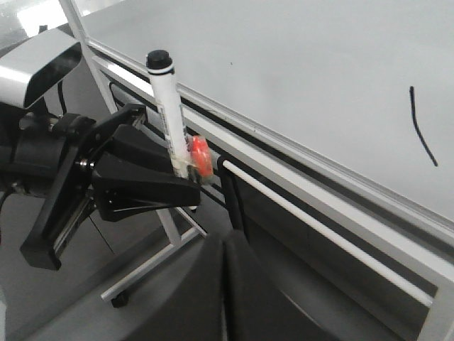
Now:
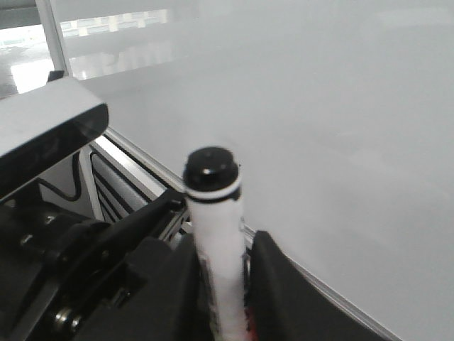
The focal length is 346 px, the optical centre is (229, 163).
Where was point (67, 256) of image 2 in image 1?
moved
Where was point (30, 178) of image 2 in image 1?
moved
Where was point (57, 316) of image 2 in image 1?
moved
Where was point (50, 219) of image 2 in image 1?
moved
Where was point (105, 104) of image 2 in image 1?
moved
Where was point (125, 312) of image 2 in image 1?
on the gripper
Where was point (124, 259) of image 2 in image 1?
moved
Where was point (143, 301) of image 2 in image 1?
on the gripper
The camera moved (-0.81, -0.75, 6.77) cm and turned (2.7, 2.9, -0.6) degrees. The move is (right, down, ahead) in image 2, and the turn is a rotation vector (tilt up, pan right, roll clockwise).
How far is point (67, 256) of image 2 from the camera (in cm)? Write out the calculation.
Same point in image 1: it moved, so can't triangulate
Depth by eye ≈ 15.0 cm
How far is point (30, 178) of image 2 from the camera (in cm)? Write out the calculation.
Same point in image 1: it moved, so can't triangulate
Depth by eye ≈ 15.3 cm
